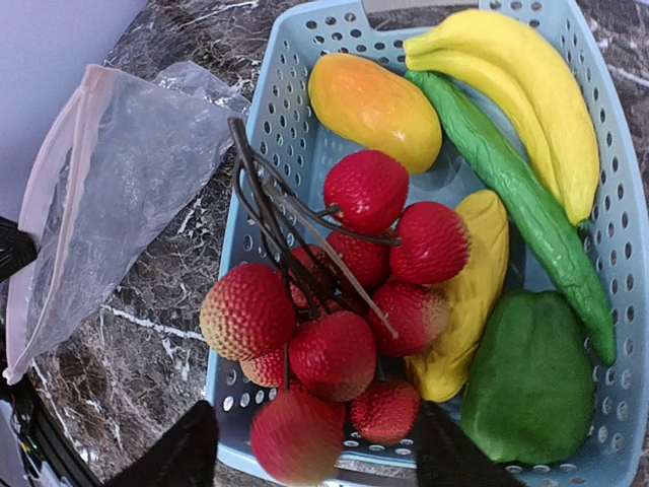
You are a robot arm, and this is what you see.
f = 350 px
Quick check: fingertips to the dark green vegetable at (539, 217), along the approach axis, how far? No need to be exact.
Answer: 0.09 m ahead.
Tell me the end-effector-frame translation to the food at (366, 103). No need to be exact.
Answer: Move the gripper 0.03 m right, 0.08 m up and 0.17 m forward.
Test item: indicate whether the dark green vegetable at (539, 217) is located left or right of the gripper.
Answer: The dark green vegetable at (539, 217)? right.
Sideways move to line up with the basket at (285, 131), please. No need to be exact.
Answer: 0.02 m left or so.
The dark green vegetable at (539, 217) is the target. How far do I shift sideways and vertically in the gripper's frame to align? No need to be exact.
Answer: You'd move 0.12 m right and 0.03 m up.
